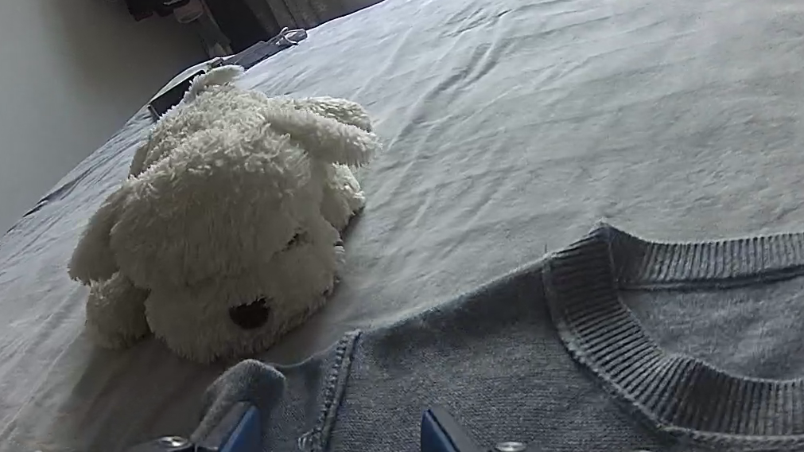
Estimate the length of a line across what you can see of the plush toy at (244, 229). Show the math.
Actual size ≈ 12.4 cm
Endpoints: (121, 185), (340, 264)
Size in the image = sqrt((340 - 121)^2 + (264 - 185)^2) = 233 px
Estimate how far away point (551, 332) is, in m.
0.205
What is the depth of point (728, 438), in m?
0.136
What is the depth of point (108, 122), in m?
1.890
